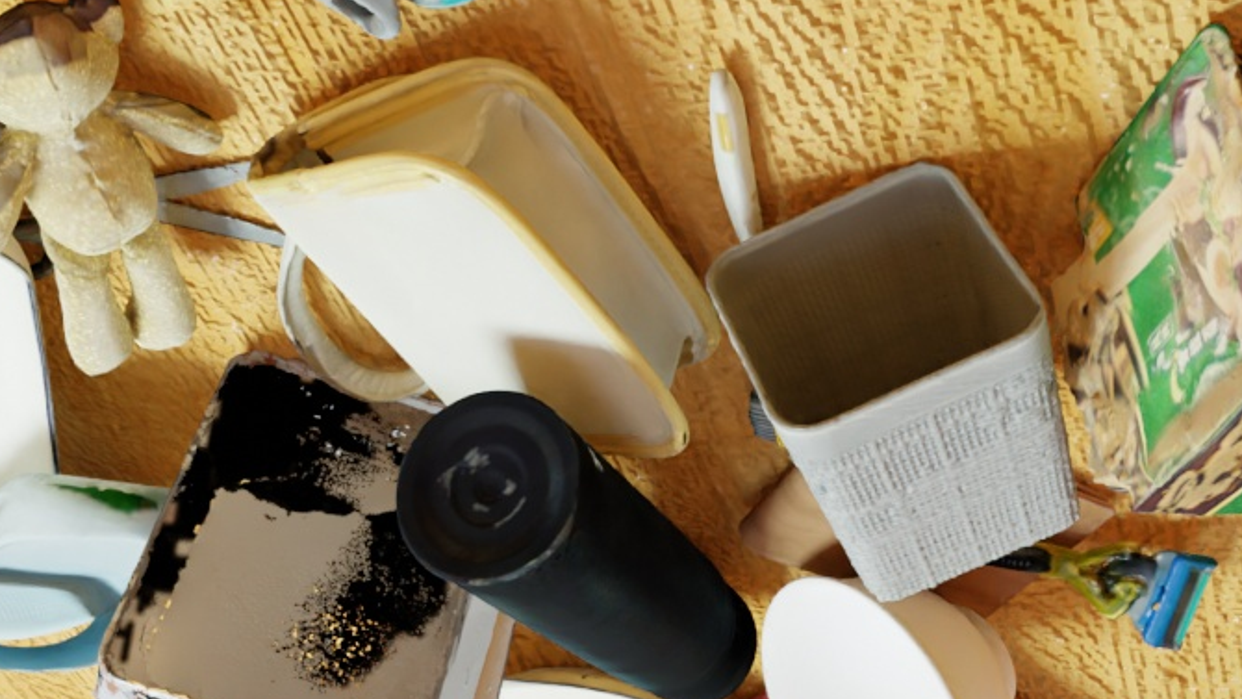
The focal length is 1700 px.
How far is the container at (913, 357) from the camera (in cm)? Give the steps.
Edge pixels: (825, 202), (991, 561)
Real size ≈ 13.5 cm
Apparent size = √((991 - 825)² + (561 - 202)²) = 396 px
Depth = focal length × real size / apparent size = 1700 × 13.5 / 396 = 58.0 cm
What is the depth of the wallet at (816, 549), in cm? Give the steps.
Edge pixels: (742, 520), (1094, 532)
Real size ≈ 14.4 cm
Apparent size = √((1094 - 742)² + (532 - 520)²) = 352 px
Depth = focal length × real size / apparent size = 1700 × 14.4 / 352 = 69.5 cm
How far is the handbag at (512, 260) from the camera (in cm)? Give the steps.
Edge pixels: (279, 304), (712, 304)
Real size ≈ 16.2 cm
Apparent size = 712 - 279 = 433 px
Depth = focal length × real size / apparent size = 1700 × 16.2 / 433 = 63.6 cm
